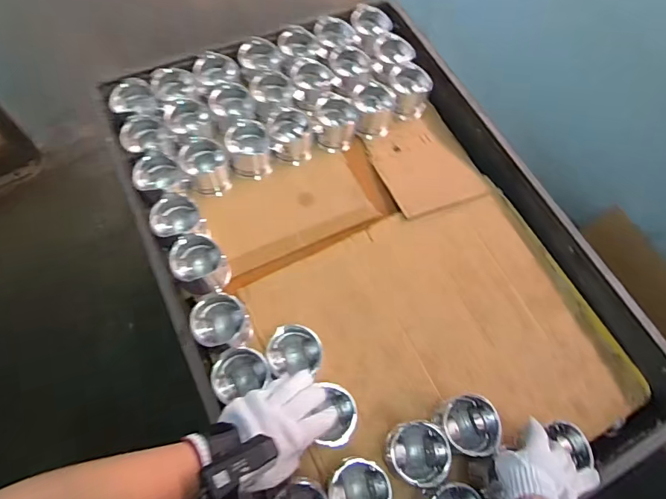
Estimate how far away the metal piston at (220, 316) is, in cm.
76.5
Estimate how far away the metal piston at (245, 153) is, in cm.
93.7
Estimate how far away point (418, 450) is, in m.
0.679
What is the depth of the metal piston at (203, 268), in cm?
81.2
